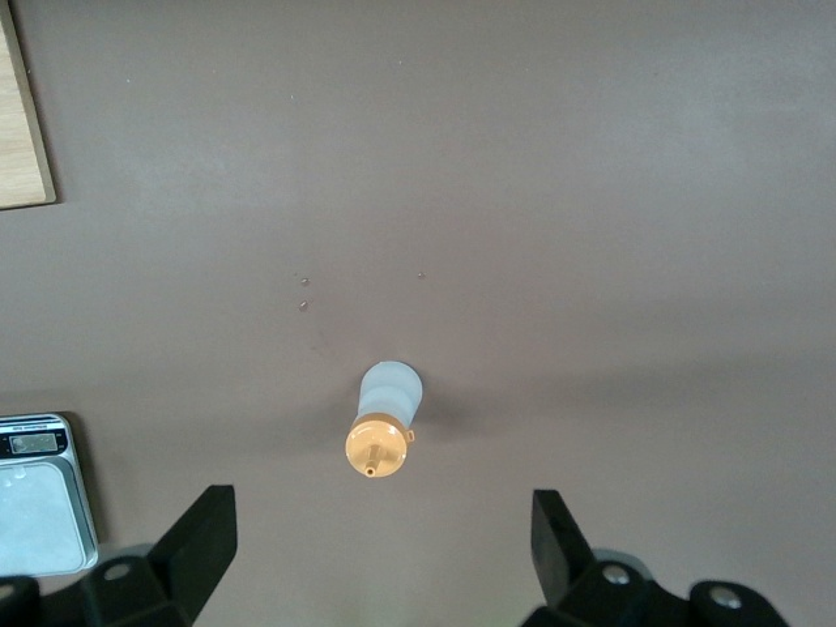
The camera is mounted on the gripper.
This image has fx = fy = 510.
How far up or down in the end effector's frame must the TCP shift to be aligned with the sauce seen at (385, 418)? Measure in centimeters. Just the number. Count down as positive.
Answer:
6.1
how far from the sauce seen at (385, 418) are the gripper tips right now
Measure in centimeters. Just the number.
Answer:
27.6
